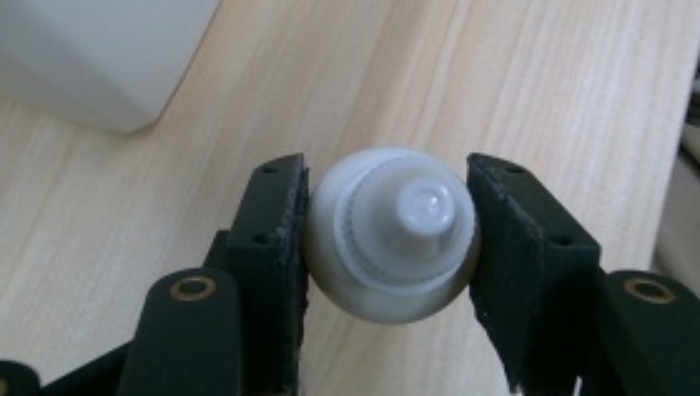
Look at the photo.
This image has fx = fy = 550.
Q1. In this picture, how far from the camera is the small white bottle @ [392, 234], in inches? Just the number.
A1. 3

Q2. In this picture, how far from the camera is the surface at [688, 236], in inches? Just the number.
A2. 10

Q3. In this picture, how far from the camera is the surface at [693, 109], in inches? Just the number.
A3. 12

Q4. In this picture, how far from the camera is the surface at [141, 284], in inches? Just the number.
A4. 7

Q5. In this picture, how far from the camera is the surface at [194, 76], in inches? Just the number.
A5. 7

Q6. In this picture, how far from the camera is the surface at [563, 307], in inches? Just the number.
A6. 3

